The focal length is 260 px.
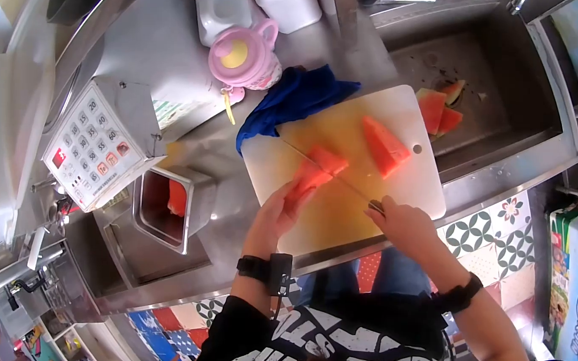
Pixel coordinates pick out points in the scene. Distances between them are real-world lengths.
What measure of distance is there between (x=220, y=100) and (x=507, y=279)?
6.331 ft

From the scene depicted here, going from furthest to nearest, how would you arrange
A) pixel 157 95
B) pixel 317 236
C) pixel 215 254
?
pixel 215 254 → pixel 317 236 → pixel 157 95

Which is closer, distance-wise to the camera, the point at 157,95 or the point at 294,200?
the point at 157,95

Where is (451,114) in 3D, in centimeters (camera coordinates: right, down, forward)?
(47.9, -20.8, 65.2)

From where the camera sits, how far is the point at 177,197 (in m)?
0.552

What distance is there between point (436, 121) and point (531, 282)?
164.7 cm

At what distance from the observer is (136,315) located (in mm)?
2318

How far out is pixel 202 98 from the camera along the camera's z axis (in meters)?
0.447

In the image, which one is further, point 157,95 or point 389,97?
point 389,97

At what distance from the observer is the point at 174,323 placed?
6.716 ft

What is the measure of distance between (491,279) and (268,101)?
1678 millimetres

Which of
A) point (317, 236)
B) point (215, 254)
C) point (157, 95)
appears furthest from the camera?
point (215, 254)

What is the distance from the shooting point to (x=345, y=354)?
0.924 ft

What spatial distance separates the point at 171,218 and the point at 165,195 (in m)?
0.059

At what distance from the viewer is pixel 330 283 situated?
587mm

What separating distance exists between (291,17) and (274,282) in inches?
18.68

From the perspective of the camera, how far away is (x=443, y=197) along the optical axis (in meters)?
0.469

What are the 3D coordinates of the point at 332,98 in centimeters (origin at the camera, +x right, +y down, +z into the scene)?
(8.4, -16.5, 49.8)

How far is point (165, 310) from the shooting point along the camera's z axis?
208.5 cm

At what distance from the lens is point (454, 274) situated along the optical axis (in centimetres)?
29.1

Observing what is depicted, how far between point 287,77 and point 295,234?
34.7cm

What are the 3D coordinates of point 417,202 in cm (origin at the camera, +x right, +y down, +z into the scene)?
(26.5, 4.4, 49.3)

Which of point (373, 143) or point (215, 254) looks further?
point (215, 254)
